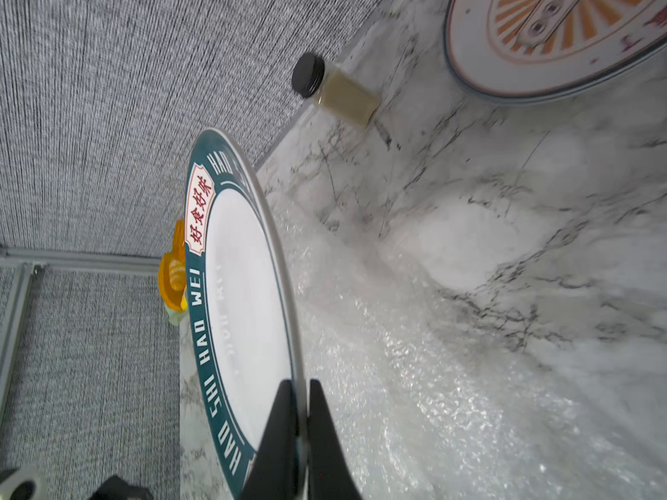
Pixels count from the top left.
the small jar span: 10.9 cm.
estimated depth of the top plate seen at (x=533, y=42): 23.3 cm.
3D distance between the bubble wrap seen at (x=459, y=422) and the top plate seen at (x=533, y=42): 29.9 cm.
